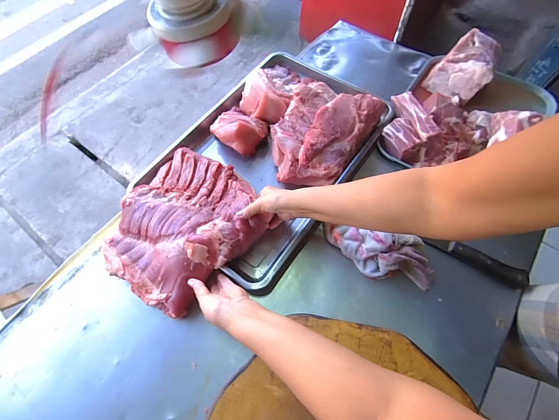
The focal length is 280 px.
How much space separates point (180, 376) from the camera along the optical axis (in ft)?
1.65

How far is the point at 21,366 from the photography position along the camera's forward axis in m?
0.51

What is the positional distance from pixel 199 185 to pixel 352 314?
0.41 meters

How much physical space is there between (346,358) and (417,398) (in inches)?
3.04

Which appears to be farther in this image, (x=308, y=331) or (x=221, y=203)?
(x=221, y=203)

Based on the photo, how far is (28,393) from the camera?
491mm

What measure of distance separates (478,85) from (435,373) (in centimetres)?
68.1

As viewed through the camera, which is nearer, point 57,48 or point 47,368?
point 47,368

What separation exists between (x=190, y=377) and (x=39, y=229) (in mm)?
1489

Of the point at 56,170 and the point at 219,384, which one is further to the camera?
the point at 56,170

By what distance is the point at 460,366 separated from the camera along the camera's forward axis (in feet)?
1.65

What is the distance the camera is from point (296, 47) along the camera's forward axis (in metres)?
2.02

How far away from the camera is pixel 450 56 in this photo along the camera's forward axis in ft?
2.35

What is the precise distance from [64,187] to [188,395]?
5.220 ft

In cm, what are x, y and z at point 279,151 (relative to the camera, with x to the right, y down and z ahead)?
(0.1, -13.4, 65.1)

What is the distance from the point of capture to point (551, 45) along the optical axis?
123.8 cm

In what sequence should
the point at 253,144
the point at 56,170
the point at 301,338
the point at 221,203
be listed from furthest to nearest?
1. the point at 56,170
2. the point at 253,144
3. the point at 221,203
4. the point at 301,338

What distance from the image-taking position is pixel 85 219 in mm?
1496

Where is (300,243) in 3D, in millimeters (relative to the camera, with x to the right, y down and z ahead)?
(42, 68, 577)

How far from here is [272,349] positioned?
1.164ft

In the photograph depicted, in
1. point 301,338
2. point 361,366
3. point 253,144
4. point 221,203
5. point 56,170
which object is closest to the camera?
point 361,366

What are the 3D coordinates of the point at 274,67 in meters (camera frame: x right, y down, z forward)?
(-0.014, -0.408, 0.803)

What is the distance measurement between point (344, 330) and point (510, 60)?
2.23 m
